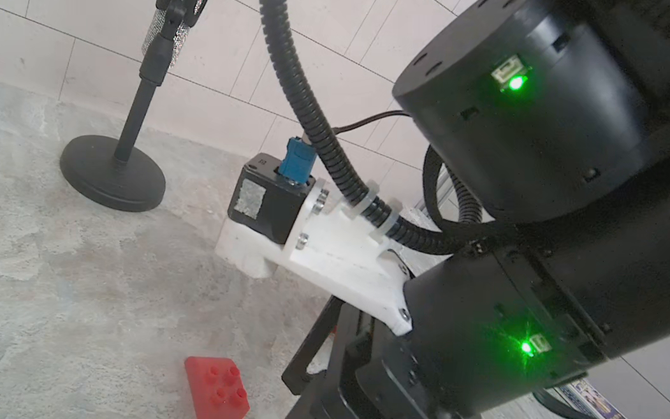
What's the camera's distance to the spot at <12, 189>? Answer in centimetres.
31.7 centimetres
What's the camera's distance to the spot at <658, 85>? Answer in centimetres.
14.4 centimetres
What's the camera's distance to the spot at <486, 314>? Answer in centimetres.
18.3 centimetres
What's the camera's distance to the spot at <23, 197>? Answer in centimetres.
31.8 centimetres
What's the camera's distance to the spot at <81, 389>? Answer in centimetres.
23.6 centimetres
